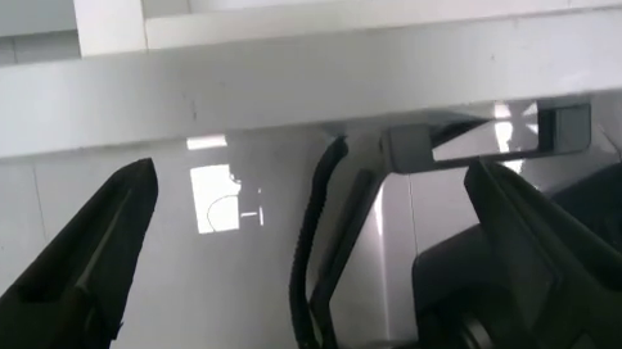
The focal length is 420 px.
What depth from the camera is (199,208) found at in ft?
2.098

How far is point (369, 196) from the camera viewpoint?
36.7 centimetres

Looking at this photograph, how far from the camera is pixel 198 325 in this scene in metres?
0.663

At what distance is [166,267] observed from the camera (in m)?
0.640

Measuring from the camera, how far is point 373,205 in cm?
36.9

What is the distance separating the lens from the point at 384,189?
36.2 centimetres

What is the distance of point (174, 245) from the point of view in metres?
0.633

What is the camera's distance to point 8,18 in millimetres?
448
